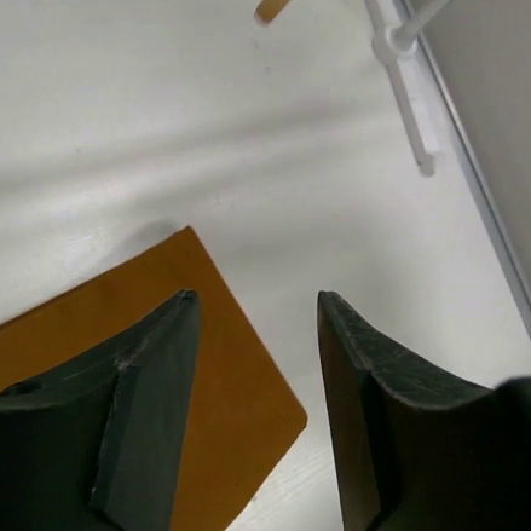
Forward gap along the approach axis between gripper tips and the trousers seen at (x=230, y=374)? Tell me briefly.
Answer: 10.4 cm in the pointing direction.
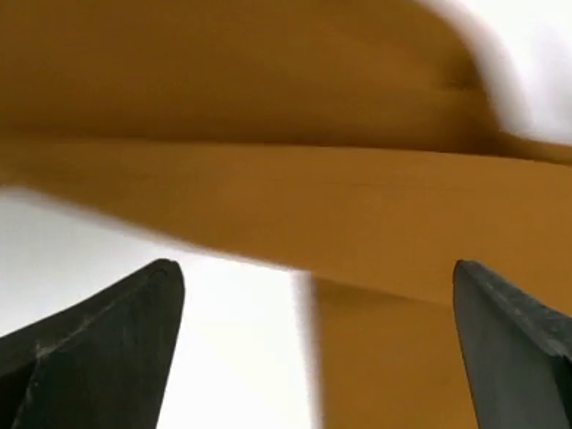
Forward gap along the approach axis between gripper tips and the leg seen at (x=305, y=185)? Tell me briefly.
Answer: 10.7 cm in the pointing direction.
